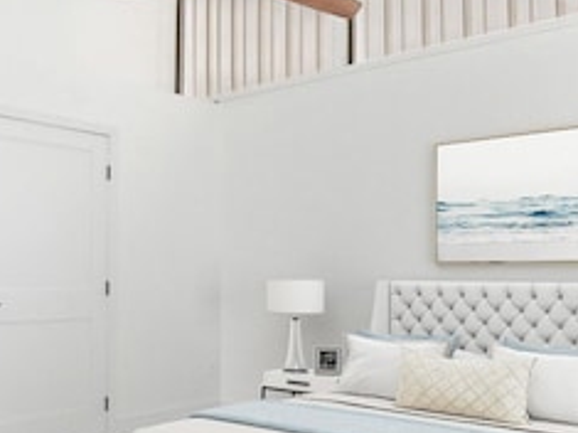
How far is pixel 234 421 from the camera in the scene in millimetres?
3224

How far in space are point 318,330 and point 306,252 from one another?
555mm

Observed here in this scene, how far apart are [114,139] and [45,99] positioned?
1.74ft

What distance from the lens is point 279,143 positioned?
5.61 m

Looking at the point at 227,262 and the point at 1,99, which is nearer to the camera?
the point at 1,99

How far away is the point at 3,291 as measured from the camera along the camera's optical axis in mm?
4771

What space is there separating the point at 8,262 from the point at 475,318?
2.82 meters

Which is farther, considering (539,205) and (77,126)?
(77,126)

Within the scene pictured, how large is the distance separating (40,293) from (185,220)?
49.2 inches

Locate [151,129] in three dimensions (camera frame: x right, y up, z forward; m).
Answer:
(-0.95, 0.59, 5.61)

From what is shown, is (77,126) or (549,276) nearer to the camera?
(549,276)

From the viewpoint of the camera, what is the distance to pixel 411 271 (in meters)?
4.81

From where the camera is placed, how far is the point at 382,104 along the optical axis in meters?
5.04

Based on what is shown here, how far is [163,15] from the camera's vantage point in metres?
5.97

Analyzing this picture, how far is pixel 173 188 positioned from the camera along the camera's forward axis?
572 cm

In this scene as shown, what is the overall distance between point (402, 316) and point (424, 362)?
1.12 meters

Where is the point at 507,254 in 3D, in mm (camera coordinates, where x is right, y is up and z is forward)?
(1254, -226, 4357)

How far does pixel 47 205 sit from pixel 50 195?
64mm

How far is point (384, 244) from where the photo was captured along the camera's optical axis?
4.97 m

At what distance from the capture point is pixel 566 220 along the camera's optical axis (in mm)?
4152

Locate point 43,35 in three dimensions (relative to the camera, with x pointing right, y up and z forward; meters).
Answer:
(-1.56, 1.13, 5.22)
